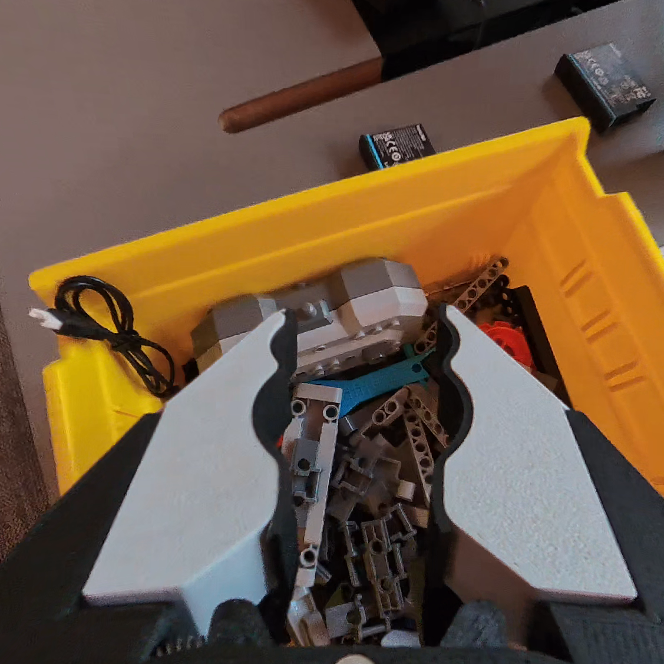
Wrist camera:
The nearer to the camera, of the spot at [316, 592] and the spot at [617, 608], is the spot at [617, 608].
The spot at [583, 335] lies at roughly 20.4cm from the camera.
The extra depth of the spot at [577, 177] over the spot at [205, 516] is 11.3cm.
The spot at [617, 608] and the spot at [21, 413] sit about 115.7cm from each other.
